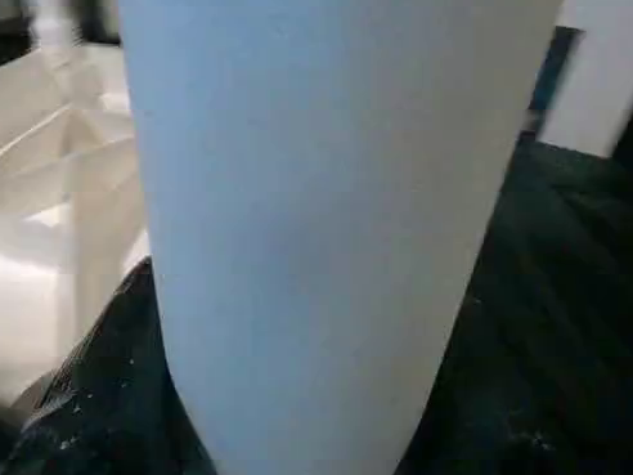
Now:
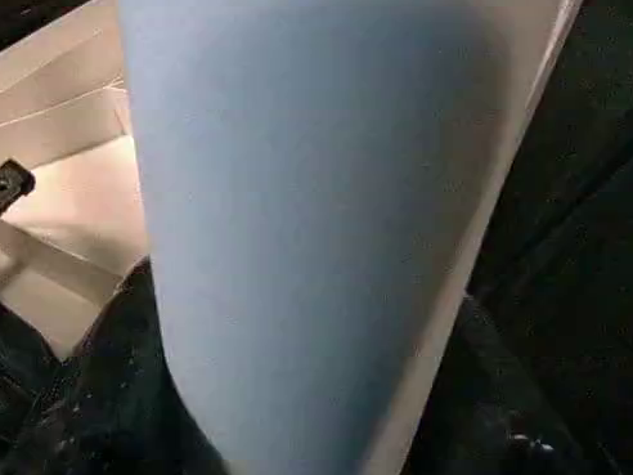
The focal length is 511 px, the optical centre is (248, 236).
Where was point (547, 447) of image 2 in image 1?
on the gripper
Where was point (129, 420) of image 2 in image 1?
on the gripper
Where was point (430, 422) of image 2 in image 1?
on the gripper
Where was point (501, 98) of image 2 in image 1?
on the gripper
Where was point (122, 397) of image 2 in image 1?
on the gripper
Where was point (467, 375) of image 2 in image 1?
on the gripper
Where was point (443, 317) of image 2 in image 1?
on the gripper
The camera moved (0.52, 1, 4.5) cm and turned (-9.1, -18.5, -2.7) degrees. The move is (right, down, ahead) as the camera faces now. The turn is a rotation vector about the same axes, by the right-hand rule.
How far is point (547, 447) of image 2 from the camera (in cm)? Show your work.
Match in image 1: it moves with the camera, so can't triangulate
Depth ≈ 5.7 cm
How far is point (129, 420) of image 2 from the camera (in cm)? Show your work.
Match in image 1: it moves with the camera, so can't triangulate
Depth ≈ 6.2 cm
